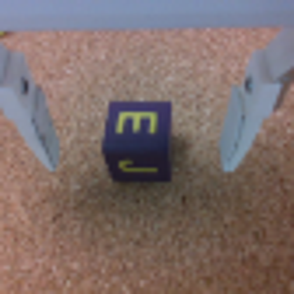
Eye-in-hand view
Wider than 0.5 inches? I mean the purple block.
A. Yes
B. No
A. Yes
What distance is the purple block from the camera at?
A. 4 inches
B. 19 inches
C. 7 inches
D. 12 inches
C. 7 inches
